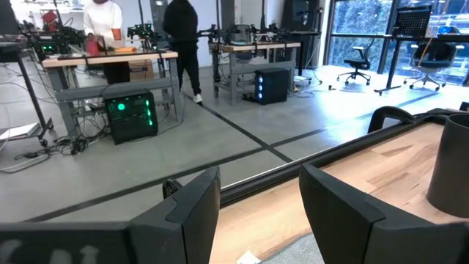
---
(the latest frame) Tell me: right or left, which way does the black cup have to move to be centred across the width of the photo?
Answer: left
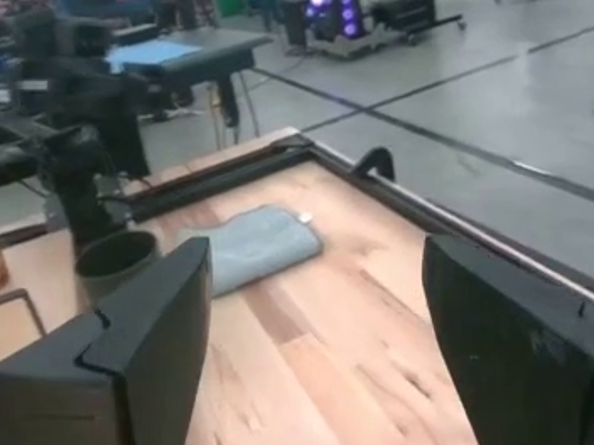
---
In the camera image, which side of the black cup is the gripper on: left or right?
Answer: right
